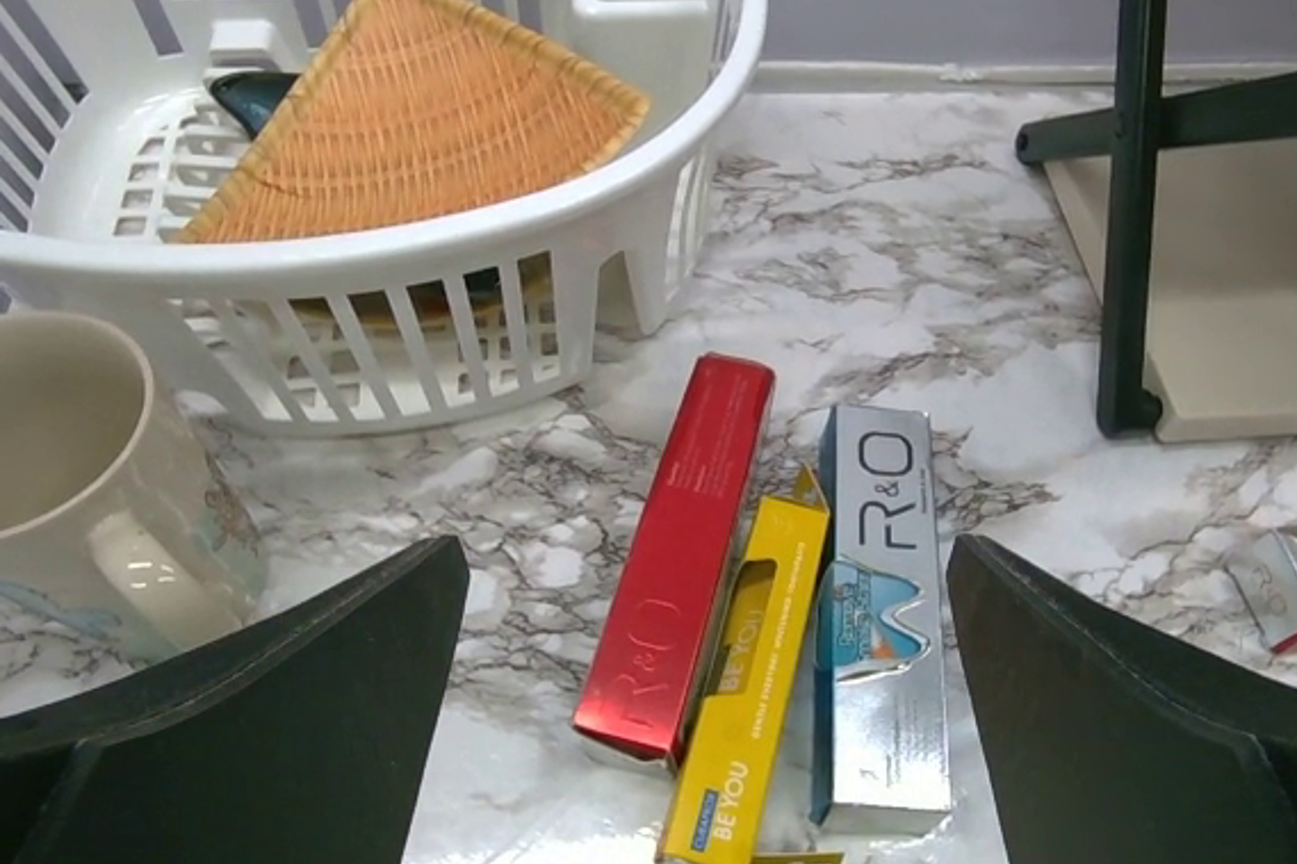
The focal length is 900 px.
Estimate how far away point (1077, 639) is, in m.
0.097
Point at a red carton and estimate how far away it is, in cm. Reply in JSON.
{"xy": [678, 559], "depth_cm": 38.0}
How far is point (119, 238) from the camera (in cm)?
50.1
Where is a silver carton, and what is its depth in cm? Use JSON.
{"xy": [878, 616], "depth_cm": 38.3}
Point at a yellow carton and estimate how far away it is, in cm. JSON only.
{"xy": [751, 675], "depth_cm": 36.5}
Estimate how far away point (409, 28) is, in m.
0.501
